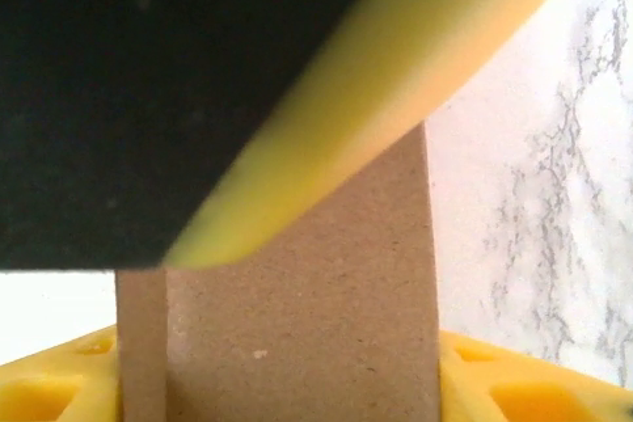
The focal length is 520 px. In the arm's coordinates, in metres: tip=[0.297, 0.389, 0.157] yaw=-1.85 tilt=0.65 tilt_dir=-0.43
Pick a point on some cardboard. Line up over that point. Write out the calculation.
Cardboard: at (299, 358)
Where the gripper would land: (286, 352)
Error right in the image ≈ -0.001 m
Error up in the image ≈ 0.003 m
Image right, in the arm's axes = (cos(yaw), sin(yaw)) = (cos(-1.85), sin(-1.85)) = (-0.276, -0.961)
Image up, in the arm's axes = (-sin(yaw), cos(yaw)) = (0.961, -0.276)
Move = error right · image right + error up · image up = -0.001 · (-0.276, -0.961) + 0.003 · (0.961, -0.276) = (0.003, 0.000) m
Goal = tip + move = (0.297, 0.389) + (0.003, 0.000) = (0.300, 0.389) m
Length of the move = √(0.003² + 0.000²) = 0.003 m
Lined up before the move (within 0.02 m)? 0.003 < 0.02, so yes
